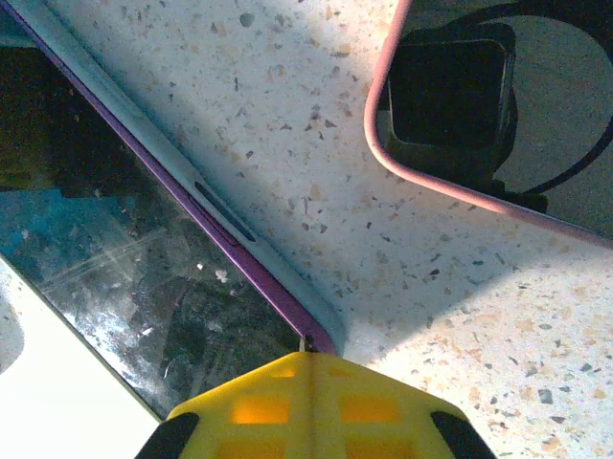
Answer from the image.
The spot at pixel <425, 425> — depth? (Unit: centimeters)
Roughly 5.9 centimeters.
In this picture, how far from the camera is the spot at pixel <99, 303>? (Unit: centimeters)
Looks like 12.1 centimeters.
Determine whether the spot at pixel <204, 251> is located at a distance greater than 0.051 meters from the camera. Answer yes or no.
Yes
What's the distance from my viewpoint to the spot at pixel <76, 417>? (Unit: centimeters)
It's roughly 15.6 centimeters from the lens.
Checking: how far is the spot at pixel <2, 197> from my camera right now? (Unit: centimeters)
Depth: 11.7 centimeters.
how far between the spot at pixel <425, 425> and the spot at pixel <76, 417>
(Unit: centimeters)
I get 15.8 centimeters.
